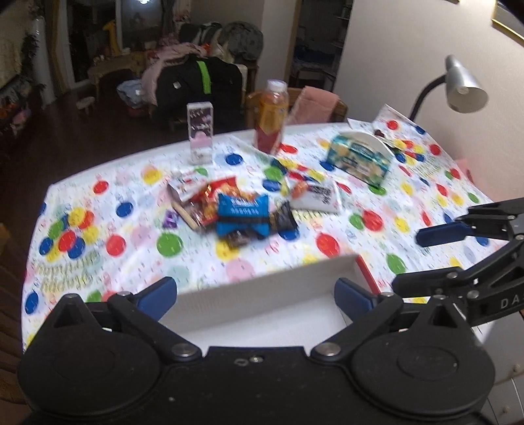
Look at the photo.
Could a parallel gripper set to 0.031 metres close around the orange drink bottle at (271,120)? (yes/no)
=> No
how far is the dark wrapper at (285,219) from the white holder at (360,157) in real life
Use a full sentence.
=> The real-world distance between the white holder at (360,157) and the dark wrapper at (285,219) is approximately 0.268 metres.
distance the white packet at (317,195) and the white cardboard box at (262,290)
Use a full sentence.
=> The estimated distance from the white cardboard box at (262,290) to the white packet at (317,195) is 0.251 metres.
